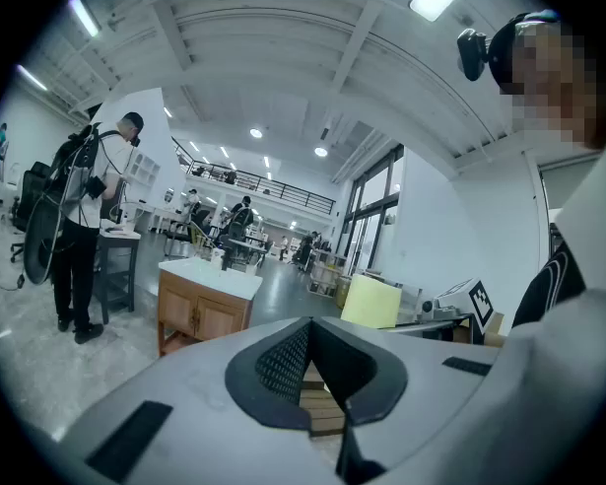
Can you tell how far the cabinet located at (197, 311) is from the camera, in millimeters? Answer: 720 mm
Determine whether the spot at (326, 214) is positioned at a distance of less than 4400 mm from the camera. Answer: nope
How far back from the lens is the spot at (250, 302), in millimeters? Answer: 798 mm
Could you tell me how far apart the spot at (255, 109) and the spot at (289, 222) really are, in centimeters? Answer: 449.6 cm
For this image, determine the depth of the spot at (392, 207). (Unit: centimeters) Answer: 342.1 cm
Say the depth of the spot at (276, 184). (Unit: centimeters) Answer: 653.9 cm
